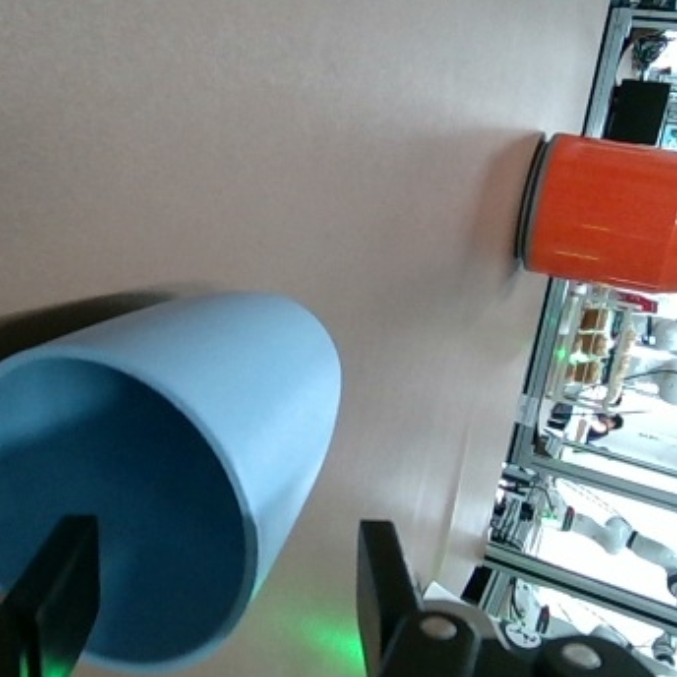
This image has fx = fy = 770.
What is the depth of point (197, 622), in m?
0.17
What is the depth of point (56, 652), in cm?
12.9
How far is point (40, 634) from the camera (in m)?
0.12
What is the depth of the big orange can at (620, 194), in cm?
92.7
